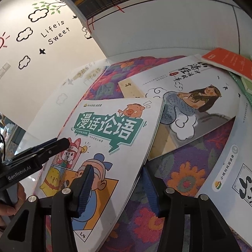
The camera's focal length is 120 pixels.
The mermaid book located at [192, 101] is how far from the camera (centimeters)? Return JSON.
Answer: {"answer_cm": 14.6}
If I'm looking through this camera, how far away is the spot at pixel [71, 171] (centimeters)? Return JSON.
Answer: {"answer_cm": 14.9}
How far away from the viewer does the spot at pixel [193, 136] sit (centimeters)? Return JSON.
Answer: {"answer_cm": 12.3}
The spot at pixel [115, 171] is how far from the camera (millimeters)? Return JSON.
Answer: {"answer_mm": 124}
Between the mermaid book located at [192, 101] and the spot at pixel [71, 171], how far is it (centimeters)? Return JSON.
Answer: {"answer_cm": 19.7}
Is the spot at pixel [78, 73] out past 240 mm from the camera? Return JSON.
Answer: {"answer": true}
